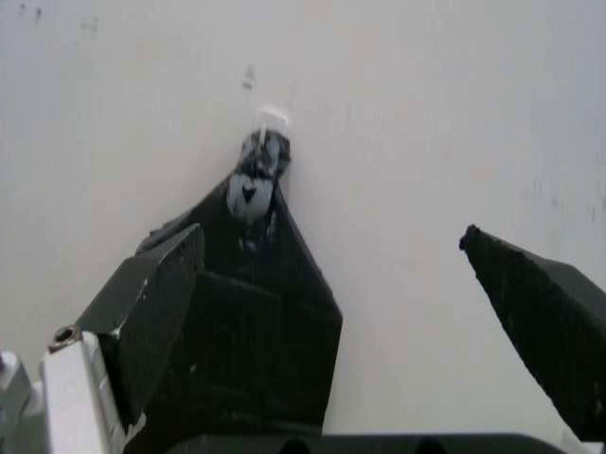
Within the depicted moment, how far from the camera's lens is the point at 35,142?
551mm

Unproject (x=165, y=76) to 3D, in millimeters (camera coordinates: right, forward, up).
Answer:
(-232, 521, 198)

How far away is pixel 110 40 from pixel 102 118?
0.11 m

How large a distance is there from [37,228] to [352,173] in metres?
0.57

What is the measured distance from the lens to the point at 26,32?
55.6 centimetres

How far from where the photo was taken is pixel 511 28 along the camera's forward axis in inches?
17.71

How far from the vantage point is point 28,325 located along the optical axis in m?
0.54

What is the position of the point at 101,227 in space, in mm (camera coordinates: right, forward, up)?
(-348, 530, 3)

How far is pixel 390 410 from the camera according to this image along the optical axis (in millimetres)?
462

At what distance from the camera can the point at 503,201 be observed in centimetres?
44.8

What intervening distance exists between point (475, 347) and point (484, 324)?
2.8cm

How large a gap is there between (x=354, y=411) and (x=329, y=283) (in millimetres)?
153

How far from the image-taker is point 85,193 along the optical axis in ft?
1.76

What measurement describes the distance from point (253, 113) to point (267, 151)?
0.08 m

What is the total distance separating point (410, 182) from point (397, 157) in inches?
1.37

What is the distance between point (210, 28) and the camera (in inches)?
20.13

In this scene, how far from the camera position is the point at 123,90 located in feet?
1.74

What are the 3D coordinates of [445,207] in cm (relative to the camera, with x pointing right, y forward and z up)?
(21.9, 45.8, 2.5)
